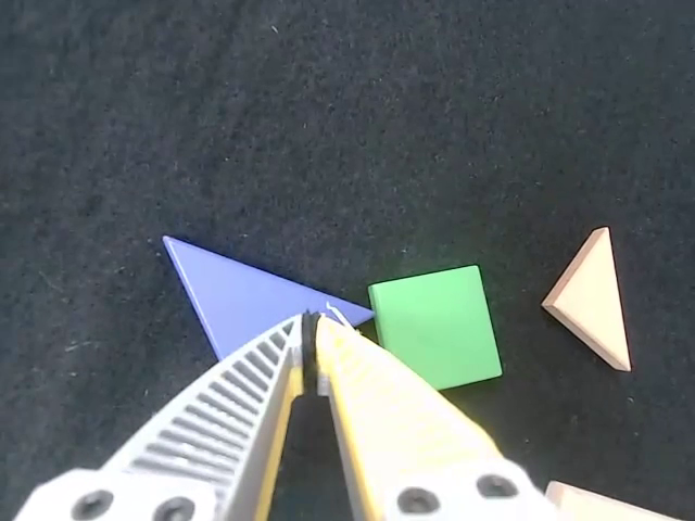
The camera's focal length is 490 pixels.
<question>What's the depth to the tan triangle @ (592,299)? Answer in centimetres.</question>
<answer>It's about 16.2 centimetres away.</answer>
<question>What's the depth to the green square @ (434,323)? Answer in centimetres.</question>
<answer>It's about 15.0 centimetres away.</answer>
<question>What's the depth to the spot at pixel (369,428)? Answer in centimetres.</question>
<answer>It's about 9.1 centimetres away.</answer>
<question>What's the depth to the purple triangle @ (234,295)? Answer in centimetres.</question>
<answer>It's about 14.2 centimetres away.</answer>
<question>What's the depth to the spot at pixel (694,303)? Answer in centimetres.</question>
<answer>It's about 17.8 centimetres away.</answer>
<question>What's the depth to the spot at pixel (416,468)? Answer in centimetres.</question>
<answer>It's about 8.0 centimetres away.</answer>
